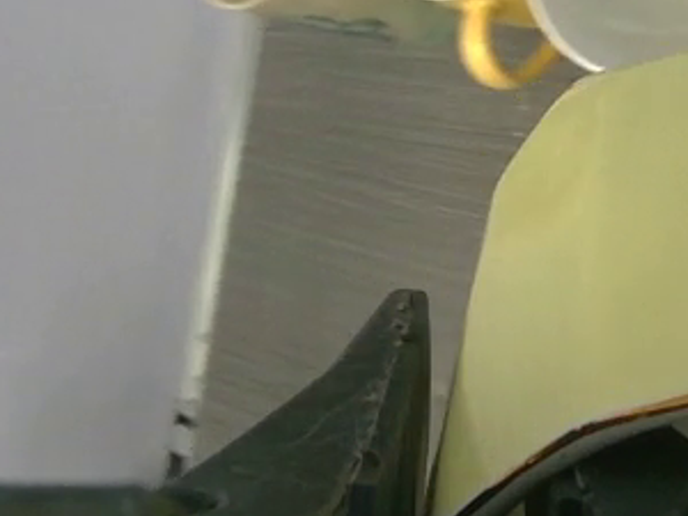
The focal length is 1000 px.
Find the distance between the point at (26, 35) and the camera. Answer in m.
Approx. 0.688 meters.
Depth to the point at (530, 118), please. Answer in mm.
Approx. 525 millimeters.
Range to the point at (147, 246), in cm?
Approx. 77.8 centimeters.
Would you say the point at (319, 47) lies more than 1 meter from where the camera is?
No.
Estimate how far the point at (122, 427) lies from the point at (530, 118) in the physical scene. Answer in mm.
Approx. 431 millimeters.
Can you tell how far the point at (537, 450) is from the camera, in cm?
Approx. 8.5 centimeters.
